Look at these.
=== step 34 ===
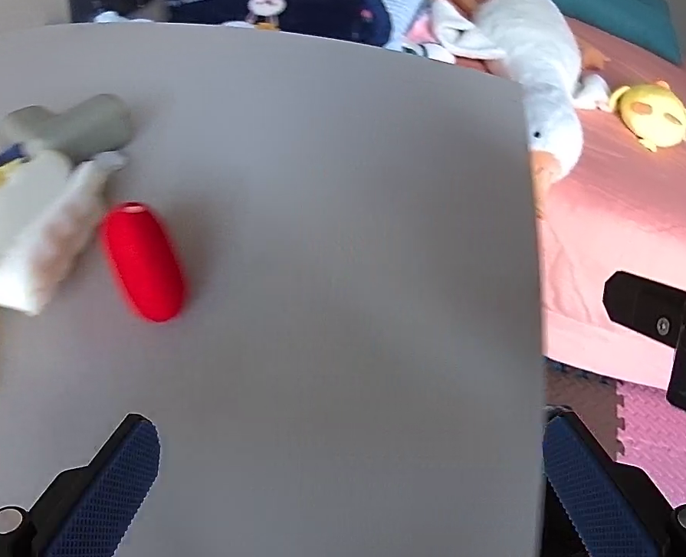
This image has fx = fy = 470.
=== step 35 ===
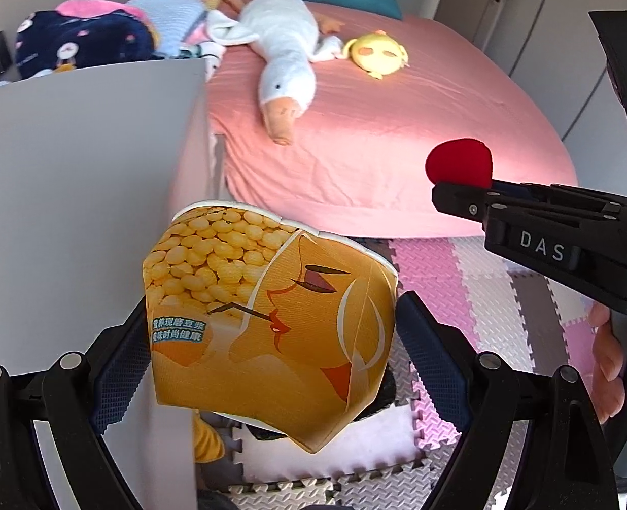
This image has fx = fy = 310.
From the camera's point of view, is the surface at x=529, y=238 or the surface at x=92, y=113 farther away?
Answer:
The surface at x=92, y=113
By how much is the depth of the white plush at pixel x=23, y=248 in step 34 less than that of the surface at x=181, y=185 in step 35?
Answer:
5.5 cm
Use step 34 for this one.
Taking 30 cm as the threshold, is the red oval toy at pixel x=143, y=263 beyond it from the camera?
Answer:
No
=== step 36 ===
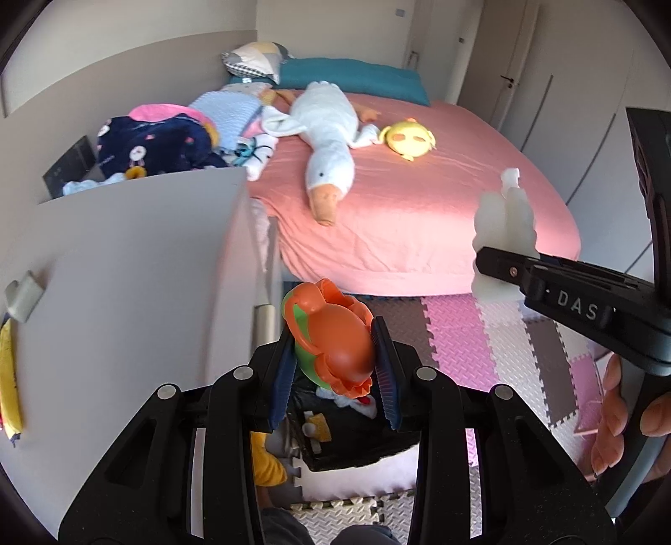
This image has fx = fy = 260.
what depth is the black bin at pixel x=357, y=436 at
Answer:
About 68.9 cm
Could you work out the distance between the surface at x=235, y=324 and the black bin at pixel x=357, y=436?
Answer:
About 66.1 cm
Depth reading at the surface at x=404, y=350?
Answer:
About 9.1 cm
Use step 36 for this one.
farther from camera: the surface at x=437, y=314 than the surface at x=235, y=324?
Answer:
Yes
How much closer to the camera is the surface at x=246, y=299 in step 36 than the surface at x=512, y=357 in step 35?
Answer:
66.1 cm
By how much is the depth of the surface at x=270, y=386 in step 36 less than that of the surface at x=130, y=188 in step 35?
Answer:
10.2 cm
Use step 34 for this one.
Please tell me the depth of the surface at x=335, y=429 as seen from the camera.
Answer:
About 15.8 cm
